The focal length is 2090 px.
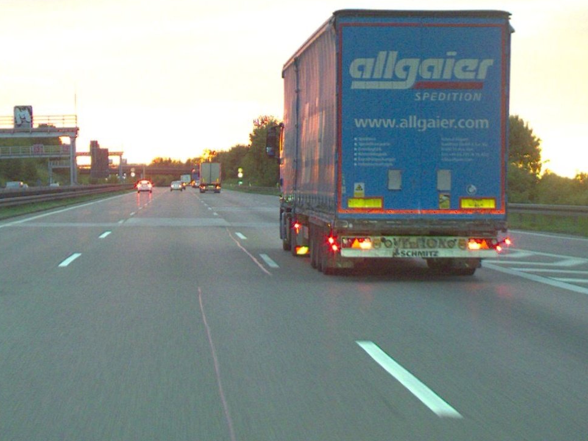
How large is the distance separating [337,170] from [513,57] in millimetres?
5484

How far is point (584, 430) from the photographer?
12693mm

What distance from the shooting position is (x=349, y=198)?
31640 mm

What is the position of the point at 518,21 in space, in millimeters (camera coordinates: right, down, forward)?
(3183, -2811, 29847)

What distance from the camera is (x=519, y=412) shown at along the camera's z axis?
13.7m

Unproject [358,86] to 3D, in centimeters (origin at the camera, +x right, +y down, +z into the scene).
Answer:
(92, -189, 2964)

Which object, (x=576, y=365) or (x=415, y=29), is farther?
(x=415, y=29)

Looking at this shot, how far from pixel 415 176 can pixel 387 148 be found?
22.1 inches

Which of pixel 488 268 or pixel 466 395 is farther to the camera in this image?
pixel 488 268

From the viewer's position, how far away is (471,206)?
2982 centimetres

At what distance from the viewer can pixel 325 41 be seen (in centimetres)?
3709

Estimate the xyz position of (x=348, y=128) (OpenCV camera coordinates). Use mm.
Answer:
(831, -1413, 32170)

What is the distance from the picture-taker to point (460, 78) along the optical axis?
29767 mm

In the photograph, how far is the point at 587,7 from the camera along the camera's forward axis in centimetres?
2973

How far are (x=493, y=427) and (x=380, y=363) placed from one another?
440 centimetres

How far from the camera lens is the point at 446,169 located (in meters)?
29.8

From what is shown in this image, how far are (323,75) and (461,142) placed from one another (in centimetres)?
836

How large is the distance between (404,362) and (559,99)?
13.2 m

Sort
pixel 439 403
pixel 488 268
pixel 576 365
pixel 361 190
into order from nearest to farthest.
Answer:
pixel 439 403 → pixel 576 365 → pixel 361 190 → pixel 488 268

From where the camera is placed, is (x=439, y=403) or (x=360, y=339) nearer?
(x=439, y=403)

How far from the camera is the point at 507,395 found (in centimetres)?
1465

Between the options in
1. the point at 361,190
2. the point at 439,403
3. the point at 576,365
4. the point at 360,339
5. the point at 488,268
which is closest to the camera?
the point at 439,403

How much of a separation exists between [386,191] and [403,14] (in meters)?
2.52
